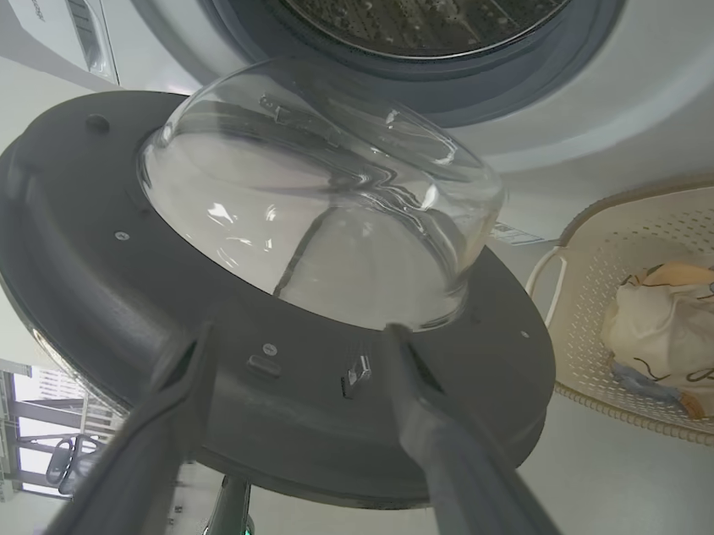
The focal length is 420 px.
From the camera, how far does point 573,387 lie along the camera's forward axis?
483mm

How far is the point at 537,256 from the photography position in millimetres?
763

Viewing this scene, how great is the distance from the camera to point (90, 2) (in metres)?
0.385

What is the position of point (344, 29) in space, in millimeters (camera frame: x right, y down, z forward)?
(-17, -287, 525)

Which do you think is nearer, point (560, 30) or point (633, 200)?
point (560, 30)

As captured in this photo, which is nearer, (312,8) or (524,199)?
(312,8)

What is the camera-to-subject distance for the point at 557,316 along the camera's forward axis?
1.801 ft

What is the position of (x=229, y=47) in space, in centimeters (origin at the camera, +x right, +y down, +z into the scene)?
(-13.3, -23.0, 43.5)

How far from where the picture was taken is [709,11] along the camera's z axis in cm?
29.5

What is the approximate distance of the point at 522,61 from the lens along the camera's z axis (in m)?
0.415

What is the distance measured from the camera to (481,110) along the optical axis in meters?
0.462

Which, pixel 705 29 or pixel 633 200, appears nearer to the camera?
pixel 705 29

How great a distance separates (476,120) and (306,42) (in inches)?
8.29

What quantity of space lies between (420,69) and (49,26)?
43.1 centimetres

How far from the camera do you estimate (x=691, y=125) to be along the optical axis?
0.380 m

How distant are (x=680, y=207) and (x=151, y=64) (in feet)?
1.949
